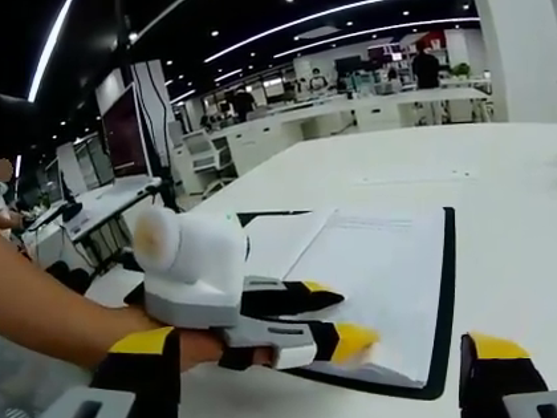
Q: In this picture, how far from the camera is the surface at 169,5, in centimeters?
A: Estimated at 276.6 centimeters.
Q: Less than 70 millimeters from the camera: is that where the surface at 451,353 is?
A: Nope
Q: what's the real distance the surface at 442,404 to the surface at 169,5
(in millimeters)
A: roughly 4167 millimeters
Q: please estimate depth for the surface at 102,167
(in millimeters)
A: I'd estimate 4866 millimeters.
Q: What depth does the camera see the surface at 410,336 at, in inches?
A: Its depth is about 7.8 inches.
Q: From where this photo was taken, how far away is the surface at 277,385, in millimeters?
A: Looks like 211 millimeters.
